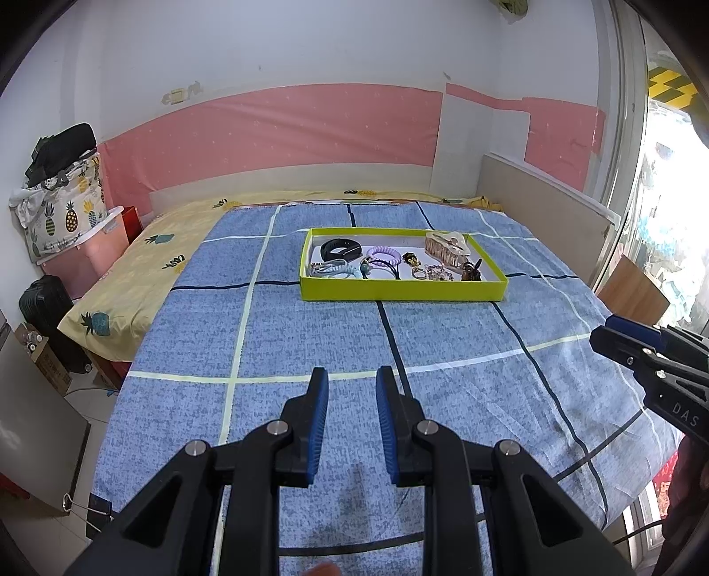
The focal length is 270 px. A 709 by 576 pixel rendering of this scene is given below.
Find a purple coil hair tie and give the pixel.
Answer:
(383, 255)

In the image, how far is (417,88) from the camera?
107.8 cm

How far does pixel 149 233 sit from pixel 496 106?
80.75 inches

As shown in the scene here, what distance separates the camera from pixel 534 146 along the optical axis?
0.92 metres

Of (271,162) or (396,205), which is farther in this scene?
(271,162)

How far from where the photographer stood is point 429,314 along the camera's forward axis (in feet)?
1.05

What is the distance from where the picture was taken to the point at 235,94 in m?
1.02

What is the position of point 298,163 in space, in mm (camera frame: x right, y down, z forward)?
(-286, -765, 1321)

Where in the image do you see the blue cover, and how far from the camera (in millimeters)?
(310, 332), 290 millimeters

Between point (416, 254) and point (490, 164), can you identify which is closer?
point (416, 254)

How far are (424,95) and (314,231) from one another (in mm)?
1291

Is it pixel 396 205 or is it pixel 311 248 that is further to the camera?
pixel 396 205

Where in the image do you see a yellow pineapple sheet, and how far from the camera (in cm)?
[146,262], 88.7 cm

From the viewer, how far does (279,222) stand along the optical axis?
1.693 feet

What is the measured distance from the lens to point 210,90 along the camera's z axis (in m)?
0.96

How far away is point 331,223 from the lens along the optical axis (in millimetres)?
499

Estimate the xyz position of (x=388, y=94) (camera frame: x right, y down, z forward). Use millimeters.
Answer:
(199, -1098, 1104)

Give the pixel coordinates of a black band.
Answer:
(340, 251)

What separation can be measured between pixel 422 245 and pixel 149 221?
172.8 centimetres

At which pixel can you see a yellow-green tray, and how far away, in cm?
(401, 293), 32.7 cm

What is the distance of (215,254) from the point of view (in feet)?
1.37

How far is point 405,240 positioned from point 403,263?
0.208 feet
